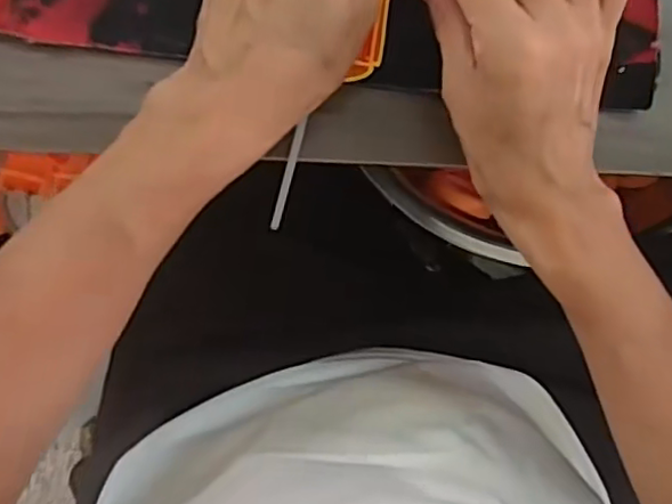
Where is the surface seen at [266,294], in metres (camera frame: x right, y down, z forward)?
(-0.043, 0.027, 0.494)

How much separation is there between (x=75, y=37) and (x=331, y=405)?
0.704 feet

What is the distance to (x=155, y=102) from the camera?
0.954ft

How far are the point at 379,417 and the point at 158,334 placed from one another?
0.590 feet

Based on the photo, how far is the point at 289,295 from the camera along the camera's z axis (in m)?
0.497

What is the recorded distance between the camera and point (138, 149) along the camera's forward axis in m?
0.285

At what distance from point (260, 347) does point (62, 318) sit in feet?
0.706

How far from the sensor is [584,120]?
270mm

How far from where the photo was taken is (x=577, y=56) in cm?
24.8

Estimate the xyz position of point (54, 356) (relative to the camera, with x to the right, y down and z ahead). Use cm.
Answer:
(-10.3, 3.8, 29.5)

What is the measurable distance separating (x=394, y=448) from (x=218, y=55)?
199 mm

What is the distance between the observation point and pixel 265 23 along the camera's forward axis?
0.886ft

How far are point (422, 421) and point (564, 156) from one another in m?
0.163

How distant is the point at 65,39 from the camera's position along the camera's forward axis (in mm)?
329

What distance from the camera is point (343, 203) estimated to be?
0.499m

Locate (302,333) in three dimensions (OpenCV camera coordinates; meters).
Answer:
(-0.019, 0.054, 0.503)

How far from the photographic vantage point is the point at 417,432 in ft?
1.174
